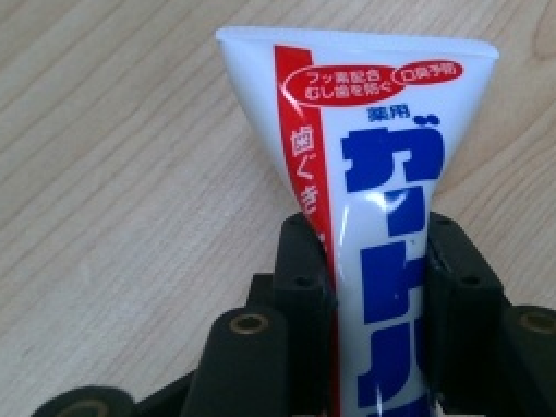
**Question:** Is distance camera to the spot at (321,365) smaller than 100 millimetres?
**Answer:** Yes

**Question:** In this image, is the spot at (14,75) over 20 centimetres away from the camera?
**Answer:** No

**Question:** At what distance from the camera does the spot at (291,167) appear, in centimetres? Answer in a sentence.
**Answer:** Looking through the camera, the spot at (291,167) is about 8.9 centimetres away.

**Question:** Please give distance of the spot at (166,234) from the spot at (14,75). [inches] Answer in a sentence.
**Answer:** The distance of the spot at (166,234) from the spot at (14,75) is about 2.4 inches.

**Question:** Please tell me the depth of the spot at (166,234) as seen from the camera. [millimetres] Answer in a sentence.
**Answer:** The spot at (166,234) has a depth from the camera of 131 millimetres.

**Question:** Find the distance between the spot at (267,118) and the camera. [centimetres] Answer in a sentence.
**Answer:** The spot at (267,118) lies at roughly 9.0 centimetres from the camera.

